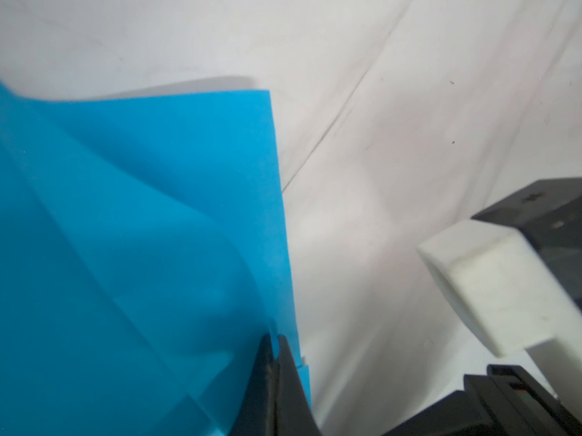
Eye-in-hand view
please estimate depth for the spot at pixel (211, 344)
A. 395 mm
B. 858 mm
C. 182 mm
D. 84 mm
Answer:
D. 84 mm
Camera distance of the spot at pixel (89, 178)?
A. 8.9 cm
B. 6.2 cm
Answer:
B. 6.2 cm
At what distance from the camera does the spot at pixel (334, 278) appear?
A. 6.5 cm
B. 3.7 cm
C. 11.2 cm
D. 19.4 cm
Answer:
C. 11.2 cm
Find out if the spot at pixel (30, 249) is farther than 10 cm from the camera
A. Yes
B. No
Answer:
B. No
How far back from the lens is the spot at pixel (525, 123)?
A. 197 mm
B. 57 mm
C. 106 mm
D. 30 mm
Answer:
A. 197 mm
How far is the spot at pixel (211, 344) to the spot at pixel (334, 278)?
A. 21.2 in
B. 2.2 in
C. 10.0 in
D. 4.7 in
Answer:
B. 2.2 in
